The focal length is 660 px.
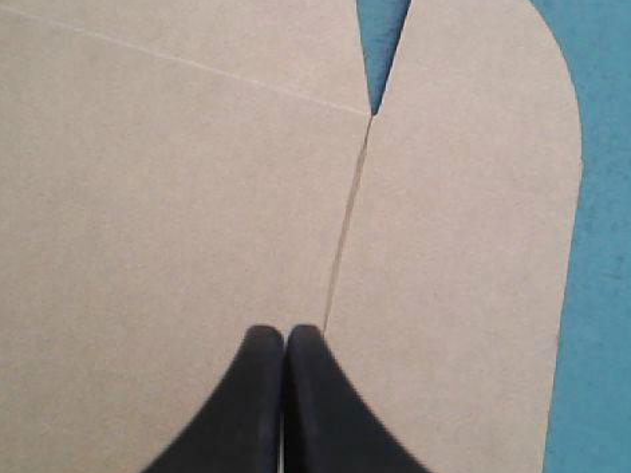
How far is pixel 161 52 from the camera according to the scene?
0.306m

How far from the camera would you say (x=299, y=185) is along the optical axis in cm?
30.3

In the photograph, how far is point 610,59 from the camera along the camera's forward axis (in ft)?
1.102

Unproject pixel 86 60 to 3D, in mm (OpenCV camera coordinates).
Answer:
(-107, -82, 300)

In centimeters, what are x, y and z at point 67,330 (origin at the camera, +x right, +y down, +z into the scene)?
(-10.4, 3.9, 27.6)

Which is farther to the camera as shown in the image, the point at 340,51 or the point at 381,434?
the point at 340,51

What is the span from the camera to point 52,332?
275mm

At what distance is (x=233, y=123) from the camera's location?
0.999 feet

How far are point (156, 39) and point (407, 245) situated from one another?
0.153 meters

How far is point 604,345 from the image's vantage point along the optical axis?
307 mm

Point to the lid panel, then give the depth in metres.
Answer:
[118,205], 0.290 metres

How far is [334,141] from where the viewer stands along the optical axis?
12.18 inches

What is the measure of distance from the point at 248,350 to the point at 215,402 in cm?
1.7

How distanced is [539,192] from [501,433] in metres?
0.110

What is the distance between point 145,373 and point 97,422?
2.7 centimetres

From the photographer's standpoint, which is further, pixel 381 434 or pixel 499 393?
pixel 499 393

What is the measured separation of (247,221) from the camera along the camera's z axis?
0.973ft

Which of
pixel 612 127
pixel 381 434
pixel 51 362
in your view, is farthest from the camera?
pixel 612 127
